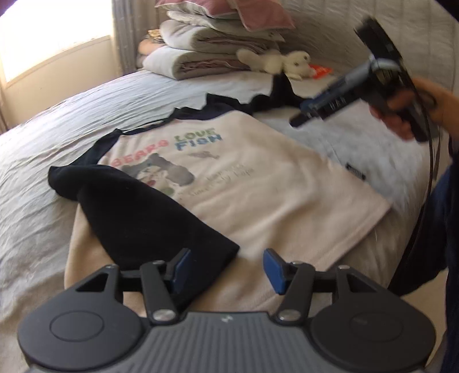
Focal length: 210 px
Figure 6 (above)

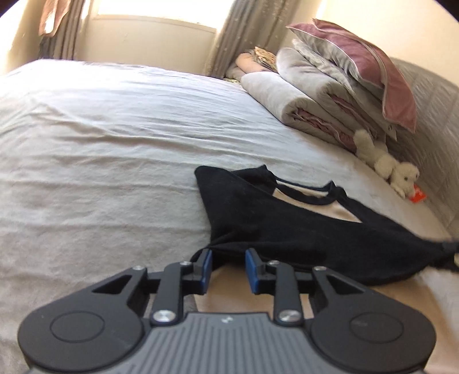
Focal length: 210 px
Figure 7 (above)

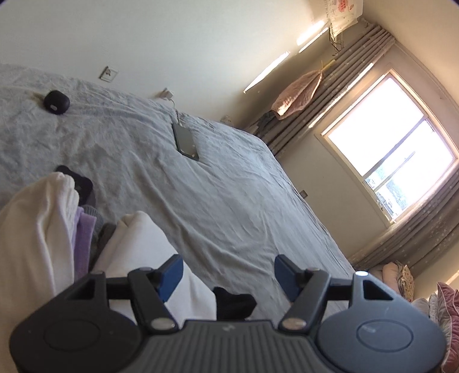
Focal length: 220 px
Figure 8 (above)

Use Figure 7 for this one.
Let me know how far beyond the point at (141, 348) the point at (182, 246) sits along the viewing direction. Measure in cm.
13.7 cm
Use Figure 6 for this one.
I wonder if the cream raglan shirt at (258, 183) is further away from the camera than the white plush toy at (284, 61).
no
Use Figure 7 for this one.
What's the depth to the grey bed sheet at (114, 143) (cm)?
27.7 cm
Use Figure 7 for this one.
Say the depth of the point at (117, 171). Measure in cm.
23.2 cm
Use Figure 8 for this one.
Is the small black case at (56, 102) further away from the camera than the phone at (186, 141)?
no
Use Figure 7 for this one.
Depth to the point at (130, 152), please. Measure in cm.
27.1 cm
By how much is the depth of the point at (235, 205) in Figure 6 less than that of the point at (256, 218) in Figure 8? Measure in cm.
44.6 cm
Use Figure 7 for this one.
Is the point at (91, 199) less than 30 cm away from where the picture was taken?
yes
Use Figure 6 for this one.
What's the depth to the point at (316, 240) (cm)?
19.7 cm
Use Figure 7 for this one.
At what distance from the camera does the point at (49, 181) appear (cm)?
17.9 cm
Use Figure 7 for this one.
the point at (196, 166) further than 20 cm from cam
yes
